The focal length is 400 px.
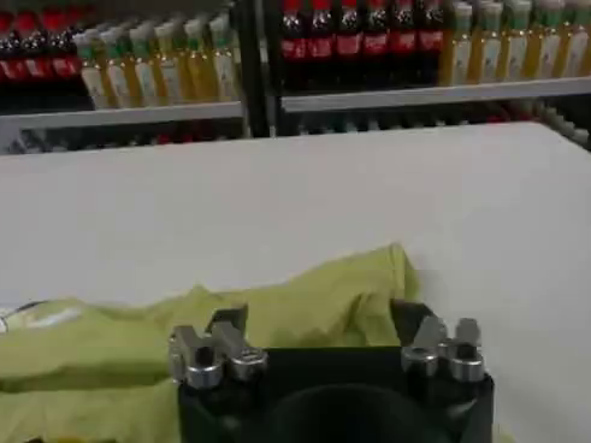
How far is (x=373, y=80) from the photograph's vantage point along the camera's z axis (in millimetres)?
1088

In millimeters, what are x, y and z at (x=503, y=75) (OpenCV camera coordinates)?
(560, -392, 1048)

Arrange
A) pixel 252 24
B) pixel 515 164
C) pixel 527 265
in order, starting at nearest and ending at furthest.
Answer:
1. pixel 527 265
2. pixel 515 164
3. pixel 252 24

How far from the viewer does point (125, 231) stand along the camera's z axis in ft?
1.414

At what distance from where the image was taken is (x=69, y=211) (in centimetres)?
48.0

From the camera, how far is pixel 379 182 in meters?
0.483

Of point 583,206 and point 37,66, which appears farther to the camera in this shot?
point 37,66

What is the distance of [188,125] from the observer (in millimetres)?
1299

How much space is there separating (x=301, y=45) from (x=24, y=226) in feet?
2.679

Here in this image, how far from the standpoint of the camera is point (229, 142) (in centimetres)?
63.7

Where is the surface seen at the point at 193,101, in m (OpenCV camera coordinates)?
(-0.286, -0.335, 1.137)

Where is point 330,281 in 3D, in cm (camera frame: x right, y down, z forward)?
(2.8, 4.8, 31.8)

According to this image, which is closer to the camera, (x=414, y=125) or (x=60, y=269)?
(x=60, y=269)

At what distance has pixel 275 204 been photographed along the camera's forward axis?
1.494 ft

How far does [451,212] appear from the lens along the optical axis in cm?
41.2

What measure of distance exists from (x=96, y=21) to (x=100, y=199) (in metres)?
1.000

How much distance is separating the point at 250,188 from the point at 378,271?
0.231m

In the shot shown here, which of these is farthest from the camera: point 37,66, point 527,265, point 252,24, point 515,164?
point 37,66

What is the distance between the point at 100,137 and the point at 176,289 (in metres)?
1.235

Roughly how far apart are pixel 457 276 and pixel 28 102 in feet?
4.215

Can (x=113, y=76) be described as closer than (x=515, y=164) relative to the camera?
No

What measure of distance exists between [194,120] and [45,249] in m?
0.969

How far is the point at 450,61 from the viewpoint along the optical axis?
3.421 feet
